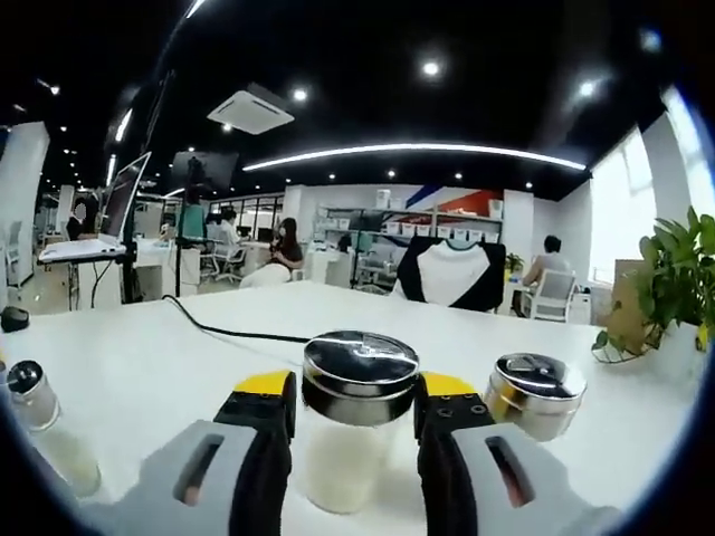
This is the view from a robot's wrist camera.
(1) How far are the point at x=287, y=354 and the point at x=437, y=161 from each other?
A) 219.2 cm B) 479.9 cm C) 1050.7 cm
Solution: B
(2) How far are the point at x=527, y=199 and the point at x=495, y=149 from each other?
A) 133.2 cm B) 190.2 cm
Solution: B
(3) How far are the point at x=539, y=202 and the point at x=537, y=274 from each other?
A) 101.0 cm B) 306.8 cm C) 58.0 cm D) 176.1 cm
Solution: B
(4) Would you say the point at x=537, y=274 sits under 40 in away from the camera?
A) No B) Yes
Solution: A
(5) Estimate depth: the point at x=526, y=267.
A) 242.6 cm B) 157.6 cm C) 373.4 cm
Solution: C
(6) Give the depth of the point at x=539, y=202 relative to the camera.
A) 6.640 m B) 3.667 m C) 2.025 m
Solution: B
